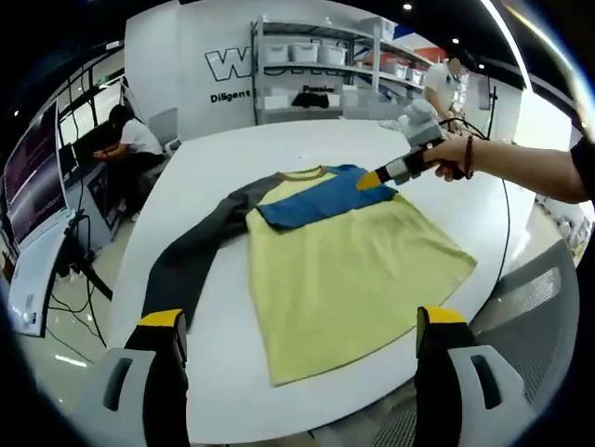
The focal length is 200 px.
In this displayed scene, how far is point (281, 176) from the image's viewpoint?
47.8cm

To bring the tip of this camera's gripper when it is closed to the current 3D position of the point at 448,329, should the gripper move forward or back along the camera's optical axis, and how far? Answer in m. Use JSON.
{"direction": "back", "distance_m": 0.057}

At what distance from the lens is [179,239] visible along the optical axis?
302mm

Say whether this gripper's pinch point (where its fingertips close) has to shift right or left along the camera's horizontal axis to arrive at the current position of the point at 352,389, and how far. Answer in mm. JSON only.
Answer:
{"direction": "right", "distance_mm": 55}

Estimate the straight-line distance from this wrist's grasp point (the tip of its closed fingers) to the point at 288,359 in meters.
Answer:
0.111

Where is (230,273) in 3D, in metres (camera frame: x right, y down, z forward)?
(-0.106, 0.073, 0.271)

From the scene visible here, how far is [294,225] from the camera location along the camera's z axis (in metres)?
0.339

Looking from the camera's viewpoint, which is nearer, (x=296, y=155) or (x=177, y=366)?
(x=177, y=366)

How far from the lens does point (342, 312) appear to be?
22.0cm

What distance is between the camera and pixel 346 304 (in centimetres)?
22.9

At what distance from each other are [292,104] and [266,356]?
2377 mm

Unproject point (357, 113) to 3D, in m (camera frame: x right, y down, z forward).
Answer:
(0.663, -1.327, 2.043)

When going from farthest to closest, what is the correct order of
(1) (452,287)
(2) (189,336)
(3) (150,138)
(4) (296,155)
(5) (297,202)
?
(3) (150,138), (4) (296,155), (5) (297,202), (1) (452,287), (2) (189,336)

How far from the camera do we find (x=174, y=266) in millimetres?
264

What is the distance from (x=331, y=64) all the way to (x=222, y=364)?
2.578m

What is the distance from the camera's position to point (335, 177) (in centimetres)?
47.6

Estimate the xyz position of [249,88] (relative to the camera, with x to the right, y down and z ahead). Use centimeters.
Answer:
(-69.4, -178.5, 208.8)

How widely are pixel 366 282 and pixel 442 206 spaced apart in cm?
31.6

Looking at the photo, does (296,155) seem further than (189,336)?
Yes

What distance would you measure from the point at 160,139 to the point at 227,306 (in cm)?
213.2

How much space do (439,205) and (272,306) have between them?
432mm

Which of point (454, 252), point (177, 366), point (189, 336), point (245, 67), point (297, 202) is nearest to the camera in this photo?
point (177, 366)

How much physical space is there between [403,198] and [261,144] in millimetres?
573

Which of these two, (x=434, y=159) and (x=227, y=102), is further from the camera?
(x=227, y=102)

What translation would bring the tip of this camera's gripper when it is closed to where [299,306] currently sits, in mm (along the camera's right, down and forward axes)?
(0, 52, 105)

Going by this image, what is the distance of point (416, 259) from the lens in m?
0.275

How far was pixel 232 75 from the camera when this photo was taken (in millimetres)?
1888
